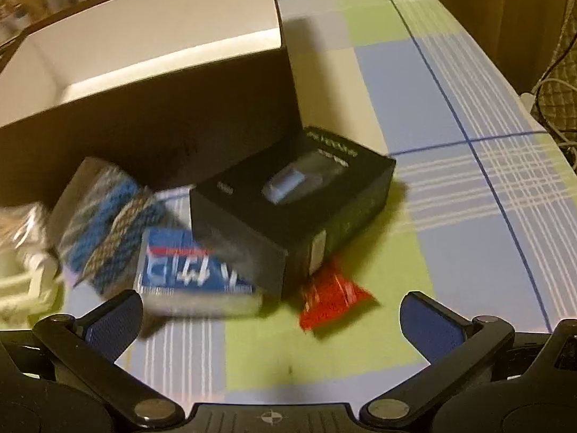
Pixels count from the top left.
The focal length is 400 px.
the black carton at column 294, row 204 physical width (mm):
82
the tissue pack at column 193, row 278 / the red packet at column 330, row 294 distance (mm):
88
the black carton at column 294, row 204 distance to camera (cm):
23
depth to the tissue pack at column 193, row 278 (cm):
25
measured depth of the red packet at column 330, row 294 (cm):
24
